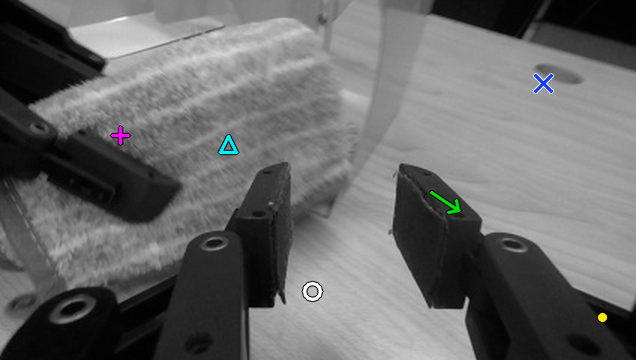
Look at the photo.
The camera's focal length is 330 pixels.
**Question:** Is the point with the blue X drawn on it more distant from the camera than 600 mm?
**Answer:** nope

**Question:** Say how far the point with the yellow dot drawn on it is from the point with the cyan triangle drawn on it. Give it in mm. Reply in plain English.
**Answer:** About 127 mm.

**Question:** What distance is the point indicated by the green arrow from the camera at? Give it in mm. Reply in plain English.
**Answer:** 74 mm.

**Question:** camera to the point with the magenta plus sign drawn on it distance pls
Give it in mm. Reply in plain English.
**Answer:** 120 mm.

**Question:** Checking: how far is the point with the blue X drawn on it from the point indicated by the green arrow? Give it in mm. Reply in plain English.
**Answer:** Estimated: 357 mm.

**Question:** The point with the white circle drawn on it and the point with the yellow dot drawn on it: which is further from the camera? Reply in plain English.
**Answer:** Farther: the point with the white circle drawn on it

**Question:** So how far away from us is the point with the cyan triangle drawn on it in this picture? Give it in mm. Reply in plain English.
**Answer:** It's roughly 139 mm from the lens.

